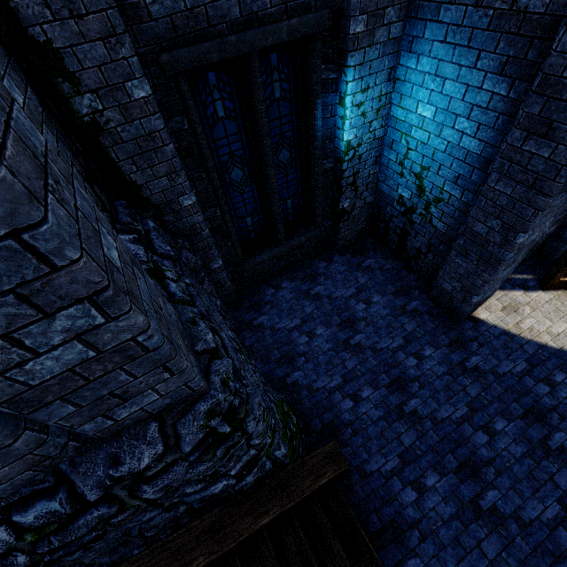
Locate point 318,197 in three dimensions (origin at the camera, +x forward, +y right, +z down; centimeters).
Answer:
(596, 74, -182)

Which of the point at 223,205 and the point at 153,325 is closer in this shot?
the point at 153,325

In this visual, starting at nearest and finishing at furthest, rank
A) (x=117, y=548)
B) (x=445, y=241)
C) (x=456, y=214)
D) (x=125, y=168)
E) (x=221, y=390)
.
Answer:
1. (x=221, y=390)
2. (x=117, y=548)
3. (x=125, y=168)
4. (x=456, y=214)
5. (x=445, y=241)

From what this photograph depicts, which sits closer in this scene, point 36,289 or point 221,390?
point 36,289

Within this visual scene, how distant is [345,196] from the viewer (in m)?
6.08

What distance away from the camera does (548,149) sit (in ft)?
10.6

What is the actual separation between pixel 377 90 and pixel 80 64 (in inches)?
166

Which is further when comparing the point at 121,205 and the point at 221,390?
the point at 121,205

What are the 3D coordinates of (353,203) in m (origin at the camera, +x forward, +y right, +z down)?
(6.36, 1.58, -1.80)

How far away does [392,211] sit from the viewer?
6.42m

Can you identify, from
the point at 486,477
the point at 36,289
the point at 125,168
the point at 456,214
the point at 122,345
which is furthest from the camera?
the point at 456,214

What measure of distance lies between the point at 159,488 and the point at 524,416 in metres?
5.51

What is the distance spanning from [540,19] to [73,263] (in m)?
4.90

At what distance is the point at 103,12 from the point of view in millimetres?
2695

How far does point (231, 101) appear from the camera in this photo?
4344 mm

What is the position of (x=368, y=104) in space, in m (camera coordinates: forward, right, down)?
(4.82, 1.45, -3.05)

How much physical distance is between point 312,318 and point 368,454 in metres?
2.68

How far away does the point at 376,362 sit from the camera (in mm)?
5473

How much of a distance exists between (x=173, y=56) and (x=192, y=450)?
13.7ft

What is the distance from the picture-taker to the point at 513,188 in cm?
373

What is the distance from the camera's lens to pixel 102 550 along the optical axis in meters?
2.71

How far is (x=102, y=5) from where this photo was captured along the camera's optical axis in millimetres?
2664

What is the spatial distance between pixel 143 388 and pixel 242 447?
1576 mm
